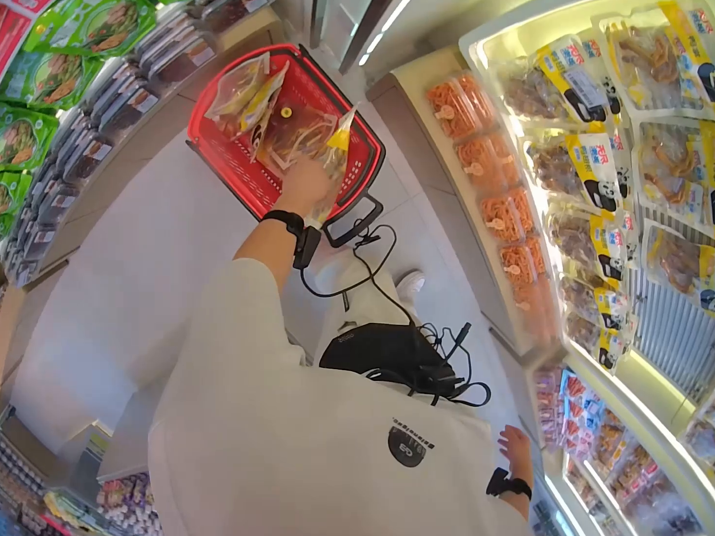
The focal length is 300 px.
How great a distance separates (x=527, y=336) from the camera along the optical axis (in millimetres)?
1107

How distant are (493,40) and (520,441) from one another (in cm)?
99.0

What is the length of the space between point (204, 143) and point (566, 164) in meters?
0.909

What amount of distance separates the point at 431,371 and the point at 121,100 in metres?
0.895

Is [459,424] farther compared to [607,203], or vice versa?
[607,203]

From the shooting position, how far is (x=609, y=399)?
812mm

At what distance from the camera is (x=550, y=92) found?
456 mm

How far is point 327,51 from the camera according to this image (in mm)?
951

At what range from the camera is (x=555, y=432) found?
1495 mm

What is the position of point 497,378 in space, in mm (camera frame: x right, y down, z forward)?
(924, 730, 1731)

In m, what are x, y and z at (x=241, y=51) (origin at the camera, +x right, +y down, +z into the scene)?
(-0.334, -0.624, 0.653)

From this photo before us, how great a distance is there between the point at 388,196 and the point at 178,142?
975 millimetres

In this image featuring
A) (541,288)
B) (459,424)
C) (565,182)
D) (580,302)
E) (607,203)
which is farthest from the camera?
(541,288)

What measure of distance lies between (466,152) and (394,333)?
56.3cm

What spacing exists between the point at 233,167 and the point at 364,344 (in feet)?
2.023

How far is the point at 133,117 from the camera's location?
546 mm

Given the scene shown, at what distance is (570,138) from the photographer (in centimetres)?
49.5

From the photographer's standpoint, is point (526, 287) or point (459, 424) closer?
point (459, 424)

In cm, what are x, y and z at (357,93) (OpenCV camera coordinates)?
(0.1, -70.0, 106.3)

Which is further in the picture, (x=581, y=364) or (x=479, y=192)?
(x=581, y=364)

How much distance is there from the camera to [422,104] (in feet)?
2.327

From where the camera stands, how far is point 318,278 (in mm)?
833

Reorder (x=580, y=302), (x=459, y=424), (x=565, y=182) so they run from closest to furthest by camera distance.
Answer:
1. (x=459, y=424)
2. (x=565, y=182)
3. (x=580, y=302)
